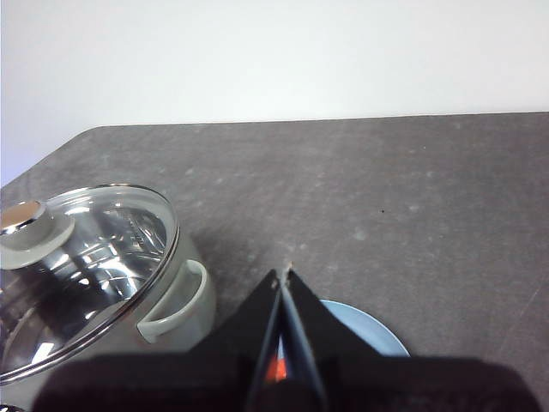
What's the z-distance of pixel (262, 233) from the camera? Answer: 54.0 cm.
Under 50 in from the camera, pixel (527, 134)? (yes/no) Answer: Yes.
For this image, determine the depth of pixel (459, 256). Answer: It's about 44.1 cm away.
